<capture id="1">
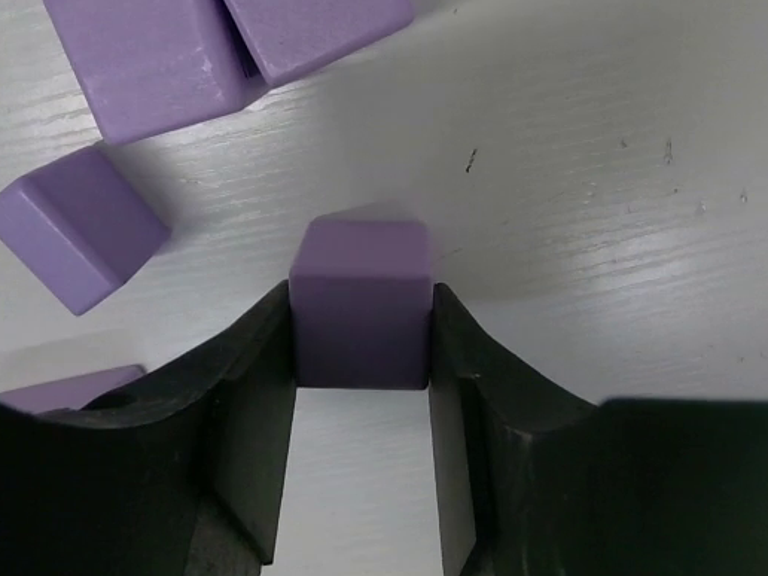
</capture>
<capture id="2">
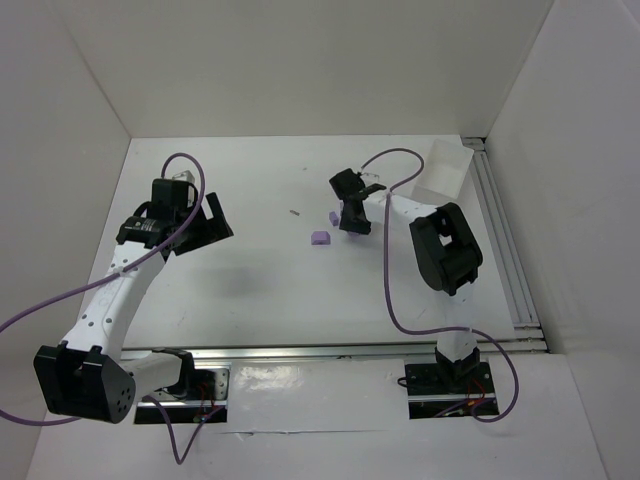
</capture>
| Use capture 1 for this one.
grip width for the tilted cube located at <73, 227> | 3.0 cm |
